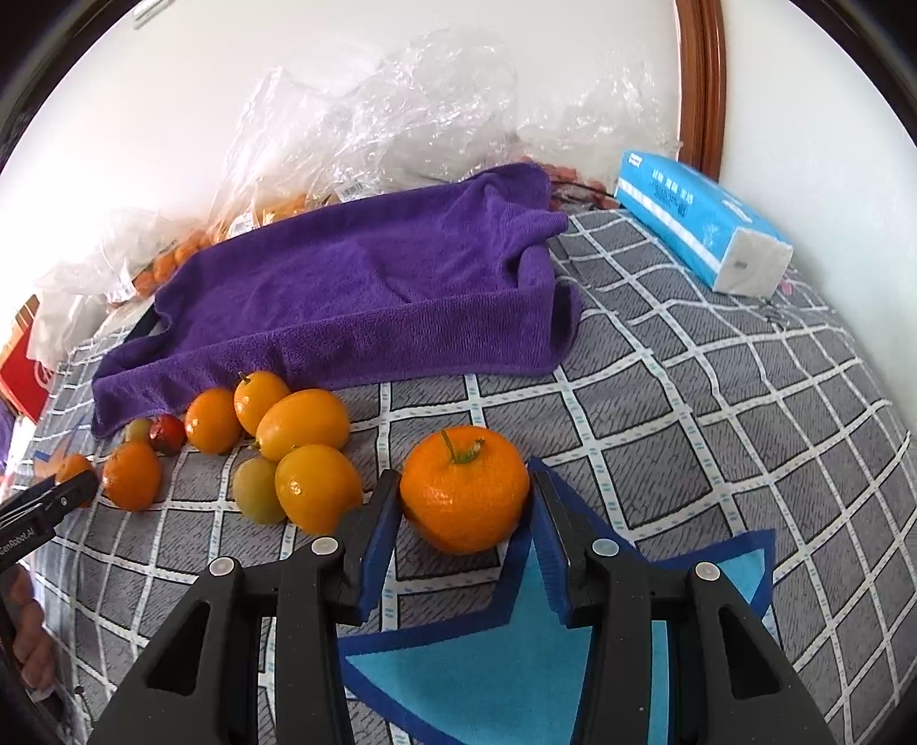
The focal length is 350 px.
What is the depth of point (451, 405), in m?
0.159
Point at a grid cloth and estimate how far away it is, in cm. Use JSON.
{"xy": [717, 390], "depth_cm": 14.1}
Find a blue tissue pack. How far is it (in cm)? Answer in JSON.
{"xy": [705, 230], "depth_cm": 18.2}
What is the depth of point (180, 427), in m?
0.155
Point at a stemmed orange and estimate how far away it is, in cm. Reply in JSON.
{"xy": [465, 496], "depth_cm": 9.5}
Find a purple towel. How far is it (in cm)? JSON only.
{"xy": [367, 293], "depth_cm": 22.0}
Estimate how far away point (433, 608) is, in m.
0.100
